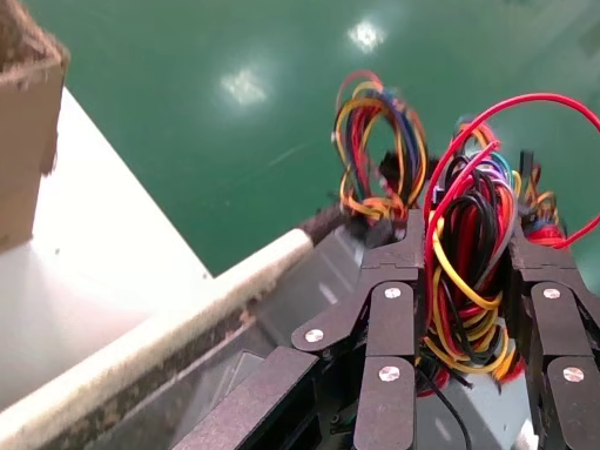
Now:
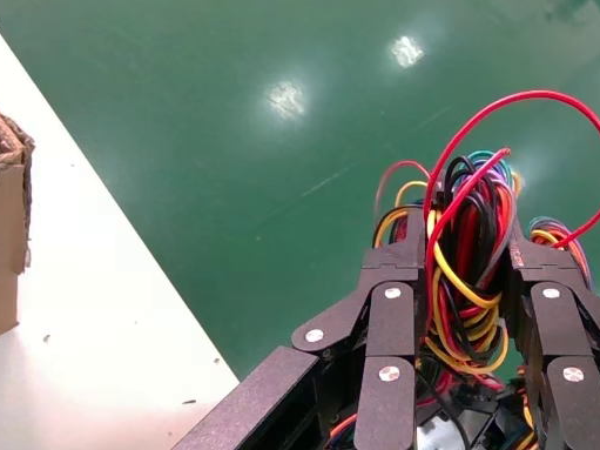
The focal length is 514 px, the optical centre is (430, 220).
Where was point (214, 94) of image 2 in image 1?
[180, 70]
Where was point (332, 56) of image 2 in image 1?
[295, 35]
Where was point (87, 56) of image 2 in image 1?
[52, 32]
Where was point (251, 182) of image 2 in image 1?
[221, 154]
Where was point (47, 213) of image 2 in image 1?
hidden
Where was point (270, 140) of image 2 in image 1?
[237, 114]
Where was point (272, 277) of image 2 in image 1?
[245, 242]
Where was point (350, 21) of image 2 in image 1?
[311, 1]
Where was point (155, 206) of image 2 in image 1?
hidden
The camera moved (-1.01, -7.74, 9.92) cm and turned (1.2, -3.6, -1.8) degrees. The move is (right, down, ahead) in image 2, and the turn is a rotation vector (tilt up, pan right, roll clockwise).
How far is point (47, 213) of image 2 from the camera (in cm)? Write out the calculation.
In image 1: hidden, so can't triangulate
Depth ≈ 53.5 cm
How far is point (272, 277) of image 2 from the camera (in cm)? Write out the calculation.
In image 1: (245, 242)
Lens distortion: small
Corrected for the turn = (245, 242) rotated by (-1.2, 3.6, 1.8) degrees = (280, 247)
Shift in y = 247 - 277 = -30 px
Pixels from centre = 247 - 220 = 27 px
Depth = (focal length × move down - pixels from centre × move ahead) / shift = (514 × (-7.74) - 27 × 9.92) / (-30) = (-3978.36 - 267.84) / (-30) = -4246.2 / (-30) = 141.5 cm
